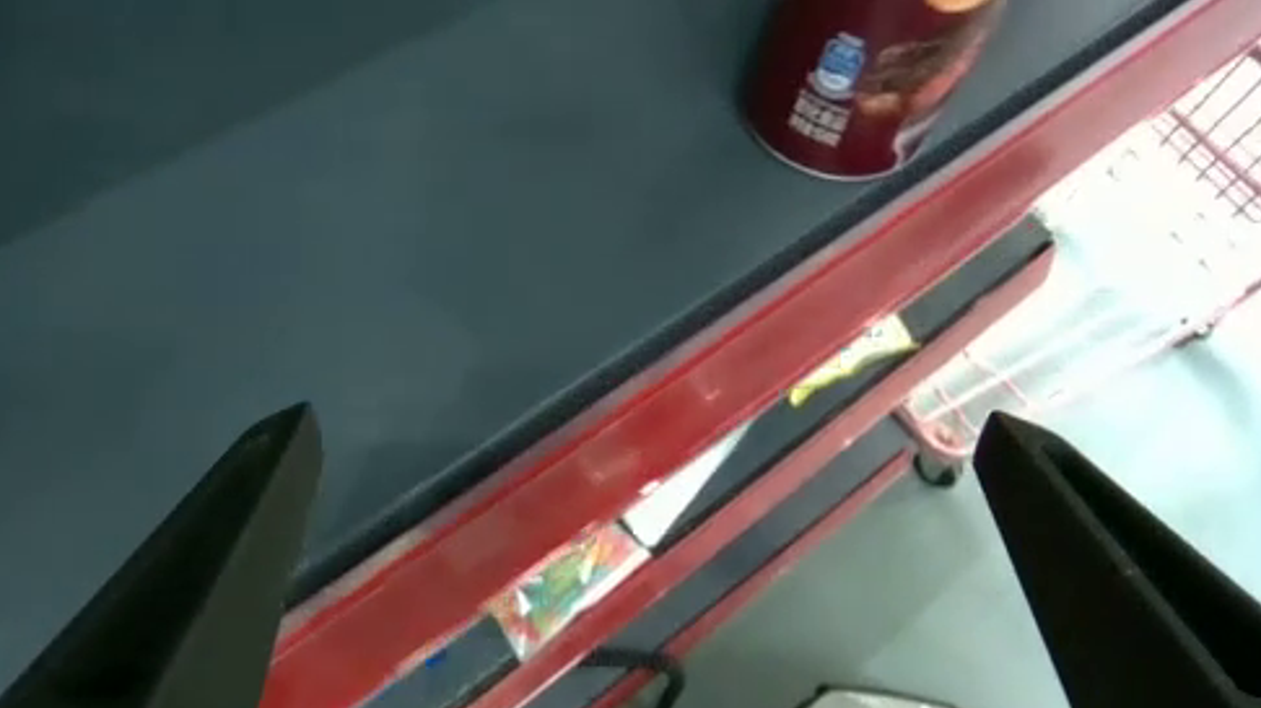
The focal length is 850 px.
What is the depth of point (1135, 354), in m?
1.343
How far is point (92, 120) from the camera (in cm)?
26.9
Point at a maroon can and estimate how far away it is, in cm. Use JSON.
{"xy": [865, 55], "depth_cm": 24.0}
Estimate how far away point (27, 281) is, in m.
0.246
